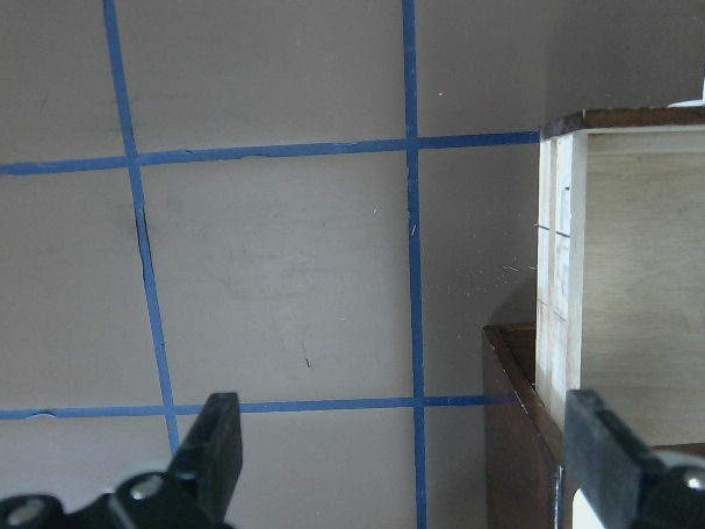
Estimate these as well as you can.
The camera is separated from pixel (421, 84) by 44.1 cm.
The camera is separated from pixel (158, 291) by 49.5 cm.
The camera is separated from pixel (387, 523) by 54.1 cm.
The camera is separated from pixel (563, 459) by 29.2 cm.
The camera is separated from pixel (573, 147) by 28.9 cm.
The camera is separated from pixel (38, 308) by 50.6 cm.
